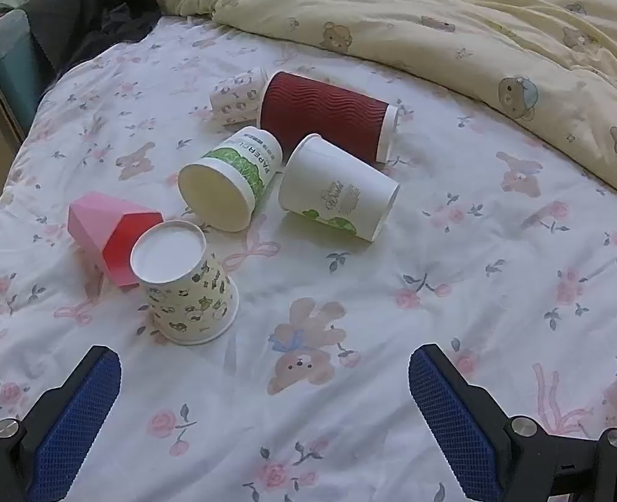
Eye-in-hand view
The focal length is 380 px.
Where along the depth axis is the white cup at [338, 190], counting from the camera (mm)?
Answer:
275 mm.
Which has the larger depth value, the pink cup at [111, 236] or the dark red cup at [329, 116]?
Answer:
The dark red cup.
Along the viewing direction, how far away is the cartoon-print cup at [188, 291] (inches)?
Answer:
9 in.
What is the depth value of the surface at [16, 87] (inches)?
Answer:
18 in.
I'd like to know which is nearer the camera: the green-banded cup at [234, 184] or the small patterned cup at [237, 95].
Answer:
The green-banded cup.
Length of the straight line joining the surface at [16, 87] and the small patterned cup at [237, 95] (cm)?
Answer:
43 cm.
